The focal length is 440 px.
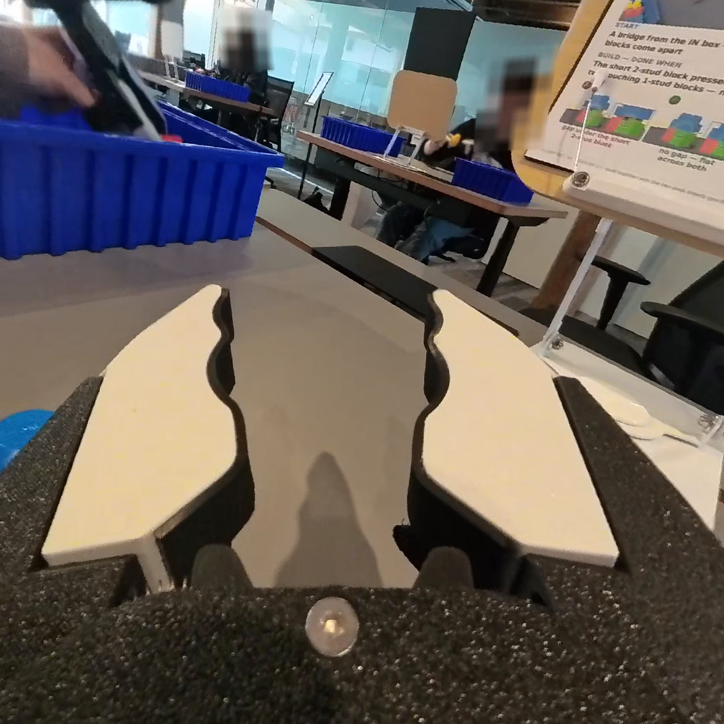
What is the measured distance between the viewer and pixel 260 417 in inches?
10.03

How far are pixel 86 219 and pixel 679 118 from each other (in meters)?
0.463

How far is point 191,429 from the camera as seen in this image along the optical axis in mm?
77

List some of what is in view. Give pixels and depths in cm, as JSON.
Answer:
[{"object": "blue bin", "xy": [35, 192], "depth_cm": 30.1}, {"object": "stand", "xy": [640, 207], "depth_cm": 31.7}]

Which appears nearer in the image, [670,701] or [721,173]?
[670,701]

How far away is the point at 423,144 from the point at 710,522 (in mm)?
1875

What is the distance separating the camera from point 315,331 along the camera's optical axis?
36.6cm

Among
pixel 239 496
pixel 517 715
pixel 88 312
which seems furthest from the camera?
pixel 88 312

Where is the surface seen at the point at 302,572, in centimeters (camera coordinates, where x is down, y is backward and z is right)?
(8.5, -18.6, -2.6)

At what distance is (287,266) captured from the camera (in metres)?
0.469

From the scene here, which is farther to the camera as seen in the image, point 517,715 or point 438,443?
point 438,443

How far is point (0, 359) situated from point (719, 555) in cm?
29.8

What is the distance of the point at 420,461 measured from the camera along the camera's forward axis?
7.6cm

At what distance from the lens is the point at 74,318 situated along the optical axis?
0.280 meters

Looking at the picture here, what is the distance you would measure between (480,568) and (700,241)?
0.346m

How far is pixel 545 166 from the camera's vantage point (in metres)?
0.365

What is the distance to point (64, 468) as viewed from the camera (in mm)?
69

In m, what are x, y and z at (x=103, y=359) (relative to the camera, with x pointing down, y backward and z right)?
(-0.002, -0.255, -0.157)
